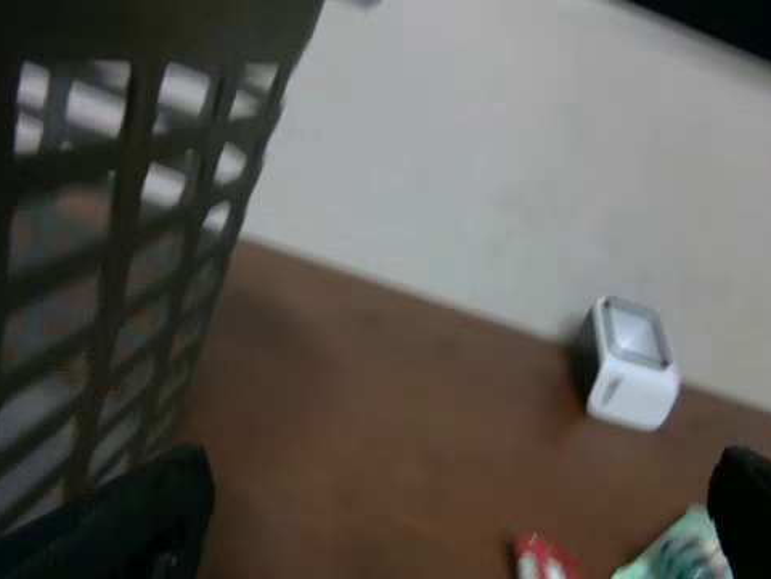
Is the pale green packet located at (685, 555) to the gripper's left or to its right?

right

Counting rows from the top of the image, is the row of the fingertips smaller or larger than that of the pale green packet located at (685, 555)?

smaller

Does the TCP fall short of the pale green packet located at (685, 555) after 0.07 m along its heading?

yep

